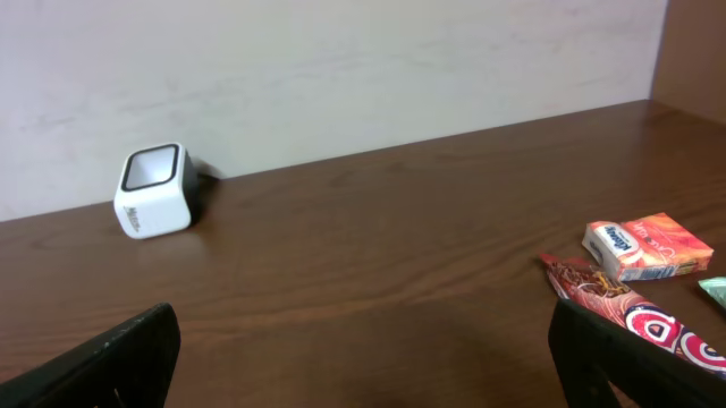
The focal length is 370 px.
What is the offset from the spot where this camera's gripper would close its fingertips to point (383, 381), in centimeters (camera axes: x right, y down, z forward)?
(1.8, 9.3, 16.8)

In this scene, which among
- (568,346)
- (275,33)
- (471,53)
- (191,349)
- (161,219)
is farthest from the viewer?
(471,53)

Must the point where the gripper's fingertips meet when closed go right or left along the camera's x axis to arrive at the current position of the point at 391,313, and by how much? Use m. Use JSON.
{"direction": "right", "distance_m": 0.028}

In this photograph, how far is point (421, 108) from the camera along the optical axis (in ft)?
1.934

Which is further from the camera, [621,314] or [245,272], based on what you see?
[245,272]

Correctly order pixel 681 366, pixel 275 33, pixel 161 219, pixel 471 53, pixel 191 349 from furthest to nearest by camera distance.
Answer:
pixel 471 53
pixel 275 33
pixel 161 219
pixel 191 349
pixel 681 366

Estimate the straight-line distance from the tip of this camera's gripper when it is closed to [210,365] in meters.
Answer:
0.255

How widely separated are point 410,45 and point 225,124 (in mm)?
304

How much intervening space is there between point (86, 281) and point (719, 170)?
29.13 inches

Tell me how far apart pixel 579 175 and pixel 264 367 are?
41.7 cm

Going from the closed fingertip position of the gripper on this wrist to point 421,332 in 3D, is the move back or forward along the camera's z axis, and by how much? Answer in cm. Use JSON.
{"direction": "forward", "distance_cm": 19.8}

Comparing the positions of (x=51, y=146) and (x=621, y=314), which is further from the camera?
(x=51, y=146)

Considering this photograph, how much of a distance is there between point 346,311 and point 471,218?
182 mm

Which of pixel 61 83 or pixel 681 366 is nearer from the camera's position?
pixel 681 366

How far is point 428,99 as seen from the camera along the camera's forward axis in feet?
1.913

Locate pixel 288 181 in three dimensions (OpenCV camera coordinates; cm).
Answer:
(-10.9, -3.2, 56.5)

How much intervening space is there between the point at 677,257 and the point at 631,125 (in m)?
0.343

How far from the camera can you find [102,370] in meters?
0.067

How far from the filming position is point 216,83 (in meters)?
0.536

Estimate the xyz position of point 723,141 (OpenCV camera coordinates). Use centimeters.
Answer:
(46.8, -7.9, 47.1)

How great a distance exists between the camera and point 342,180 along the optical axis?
541 millimetres

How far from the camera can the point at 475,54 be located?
1.826 ft

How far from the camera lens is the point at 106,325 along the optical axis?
356 millimetres

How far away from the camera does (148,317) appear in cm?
8.2

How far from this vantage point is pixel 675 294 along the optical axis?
28.5 cm

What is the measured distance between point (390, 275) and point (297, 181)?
26.1 cm

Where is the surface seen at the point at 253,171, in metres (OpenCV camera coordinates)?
(-0.177, -0.051, 0.614)
